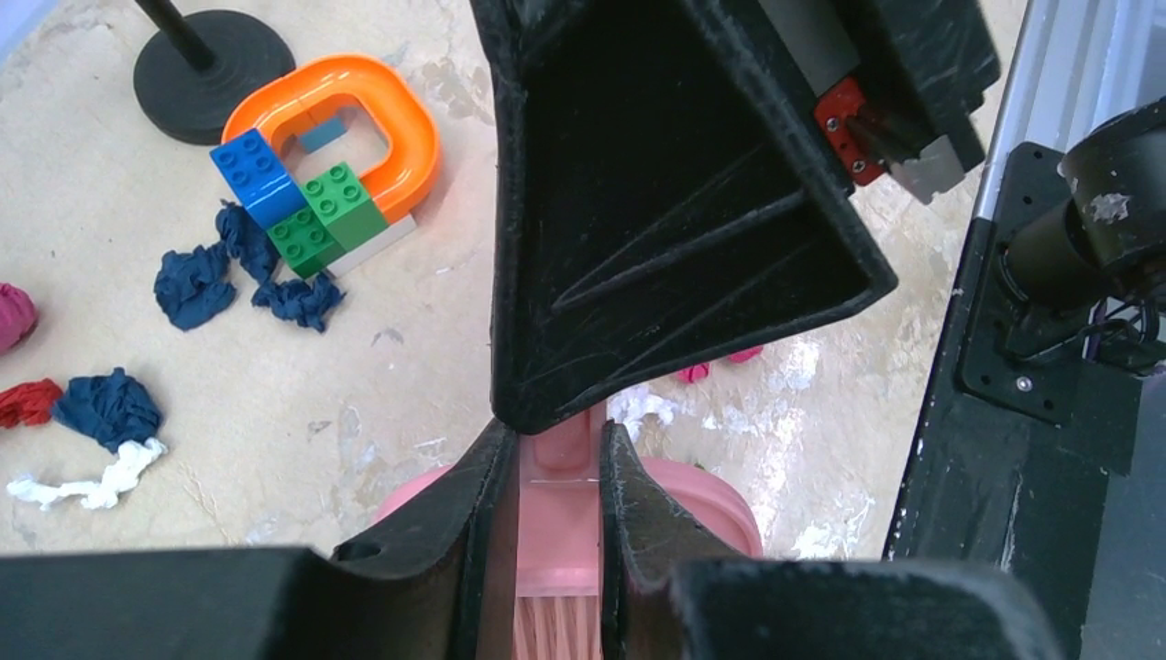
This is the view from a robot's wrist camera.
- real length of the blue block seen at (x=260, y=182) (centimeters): 5.5
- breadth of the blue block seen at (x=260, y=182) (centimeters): 3.1
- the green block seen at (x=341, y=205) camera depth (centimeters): 34.6
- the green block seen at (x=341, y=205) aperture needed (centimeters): 3.2
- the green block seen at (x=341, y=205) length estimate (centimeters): 4.4
